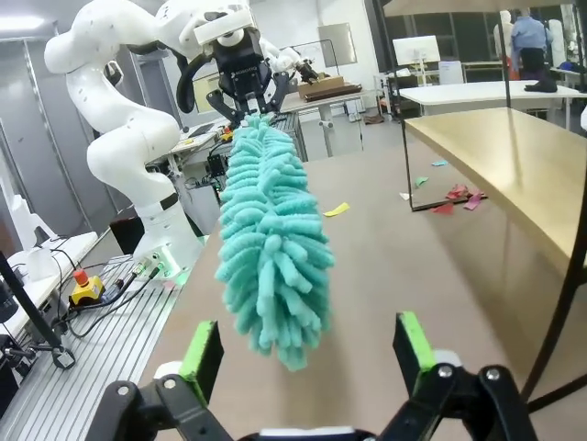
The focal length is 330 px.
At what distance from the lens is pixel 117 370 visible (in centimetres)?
55.8

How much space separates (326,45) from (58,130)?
15.223ft

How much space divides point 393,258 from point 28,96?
435.1 cm

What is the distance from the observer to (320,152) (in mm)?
3514

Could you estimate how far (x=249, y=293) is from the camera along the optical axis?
0.178m

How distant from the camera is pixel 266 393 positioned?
306mm

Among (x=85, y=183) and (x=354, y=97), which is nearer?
(x=354, y=97)

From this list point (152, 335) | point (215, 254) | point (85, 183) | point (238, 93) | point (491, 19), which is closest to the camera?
point (238, 93)

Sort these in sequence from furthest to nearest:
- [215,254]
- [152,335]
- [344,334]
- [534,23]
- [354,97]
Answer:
1. [534,23]
2. [354,97]
3. [152,335]
4. [215,254]
5. [344,334]

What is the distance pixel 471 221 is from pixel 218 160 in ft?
6.846

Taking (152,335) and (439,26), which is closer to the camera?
(152,335)

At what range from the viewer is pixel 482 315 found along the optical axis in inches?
12.45

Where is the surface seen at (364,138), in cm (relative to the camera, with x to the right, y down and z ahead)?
(93.7, -119.8, 418.0)

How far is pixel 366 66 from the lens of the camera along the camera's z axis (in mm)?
5509

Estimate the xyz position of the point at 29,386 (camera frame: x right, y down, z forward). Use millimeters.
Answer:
(-618, 368, 528)

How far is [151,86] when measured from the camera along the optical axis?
5.232 m

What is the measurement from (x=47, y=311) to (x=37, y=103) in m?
3.687

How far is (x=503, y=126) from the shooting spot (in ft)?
1.193

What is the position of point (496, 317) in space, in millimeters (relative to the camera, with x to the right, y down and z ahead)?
(224, 97, 307)

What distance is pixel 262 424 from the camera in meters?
0.274

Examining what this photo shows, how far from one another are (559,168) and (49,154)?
447.3 cm

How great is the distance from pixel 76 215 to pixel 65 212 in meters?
0.203

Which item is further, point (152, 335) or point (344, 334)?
point (152, 335)
